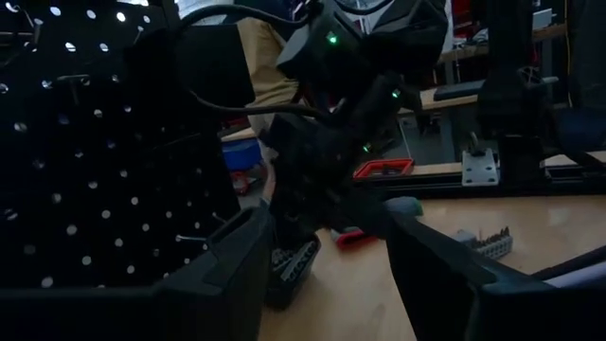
> For a straight-on approach to the board at 194,240, what lateral and vertical repositioning does the gripper need first?
Options: left by 15.0 cm / up by 15.5 cm | right by 15.0 cm / up by 15.5 cm | left by 15.0 cm / down by 15.5 cm | right by 15.0 cm / down by 15.5 cm
left by 15.0 cm / down by 15.5 cm
> How far must you still advance to be level with the board at 194,240?
Options: 23.7 cm | 49.6 cm | 103.8 cm
23.7 cm
